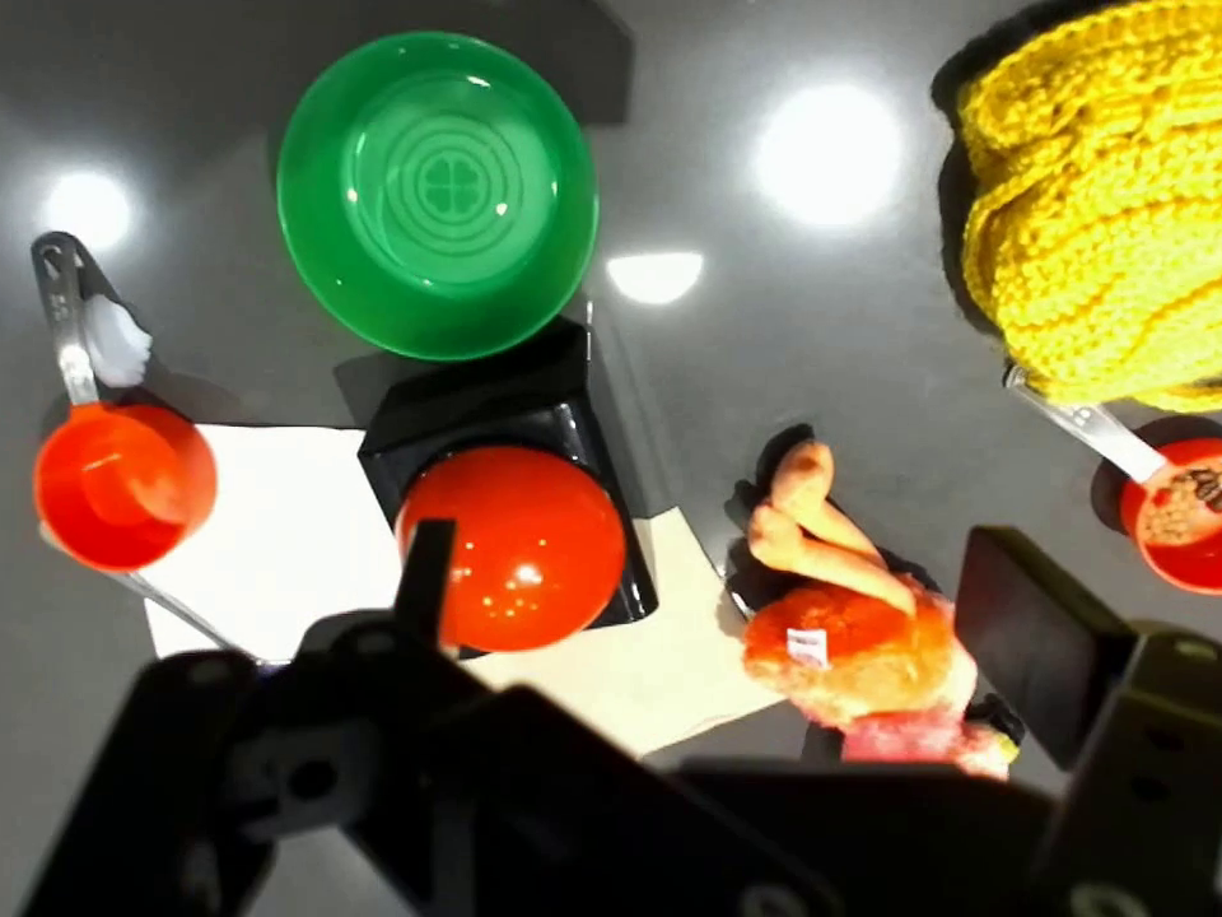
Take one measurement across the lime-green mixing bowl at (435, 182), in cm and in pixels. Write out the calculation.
Actual span: about 12.0 cm
Opposite edges: (278, 196), (596, 196)
Span in pixels = 596 - 278 = 318 px
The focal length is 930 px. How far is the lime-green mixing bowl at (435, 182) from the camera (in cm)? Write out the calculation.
Depth = focal length * actual span / span in pixels = 930 * 12.0 / 318 = 35.1 cm
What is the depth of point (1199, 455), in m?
0.408
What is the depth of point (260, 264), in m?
0.411
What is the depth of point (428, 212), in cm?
38.9
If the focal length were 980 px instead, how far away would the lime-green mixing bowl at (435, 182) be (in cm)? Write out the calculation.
Depth = focal length * actual span / span in pixels = 980 * 12.0 / 318 = 37.0 cm
